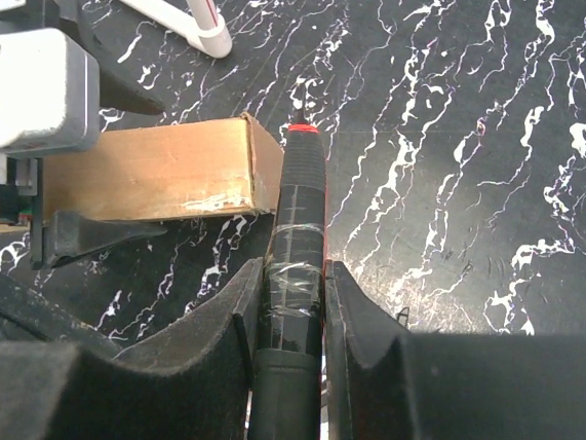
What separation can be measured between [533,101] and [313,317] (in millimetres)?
459

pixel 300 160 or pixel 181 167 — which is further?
pixel 181 167

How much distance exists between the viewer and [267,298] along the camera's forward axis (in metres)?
0.129

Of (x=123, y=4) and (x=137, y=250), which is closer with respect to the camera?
(x=137, y=250)

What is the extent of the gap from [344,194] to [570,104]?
0.267 meters

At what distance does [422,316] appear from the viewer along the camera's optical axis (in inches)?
16.66

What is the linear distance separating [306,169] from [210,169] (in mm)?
136

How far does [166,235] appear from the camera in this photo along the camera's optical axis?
18.80 inches

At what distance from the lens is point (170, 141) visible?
0.969ft

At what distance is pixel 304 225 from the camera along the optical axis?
0.470ft

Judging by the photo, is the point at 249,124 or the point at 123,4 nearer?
the point at 249,124

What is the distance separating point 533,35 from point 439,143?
17.7cm

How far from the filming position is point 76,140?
7.20 inches

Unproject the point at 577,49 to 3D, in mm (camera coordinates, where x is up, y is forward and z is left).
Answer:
(192, 481, -322)

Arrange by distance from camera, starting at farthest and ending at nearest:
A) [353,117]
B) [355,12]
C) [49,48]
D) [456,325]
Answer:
[355,12] > [353,117] > [456,325] > [49,48]

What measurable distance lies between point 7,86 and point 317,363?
0.147 metres

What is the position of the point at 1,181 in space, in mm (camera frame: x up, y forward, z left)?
(19, 220, 140)

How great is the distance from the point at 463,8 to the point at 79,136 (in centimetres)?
48.8

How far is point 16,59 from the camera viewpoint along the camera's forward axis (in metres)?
0.165

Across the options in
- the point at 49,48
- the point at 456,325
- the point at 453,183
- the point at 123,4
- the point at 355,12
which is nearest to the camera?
the point at 49,48

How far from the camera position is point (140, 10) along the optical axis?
0.545 metres

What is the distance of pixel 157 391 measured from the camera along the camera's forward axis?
0.048 meters

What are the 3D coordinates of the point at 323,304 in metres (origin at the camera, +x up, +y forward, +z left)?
(-0.025, 0.130, -0.009)
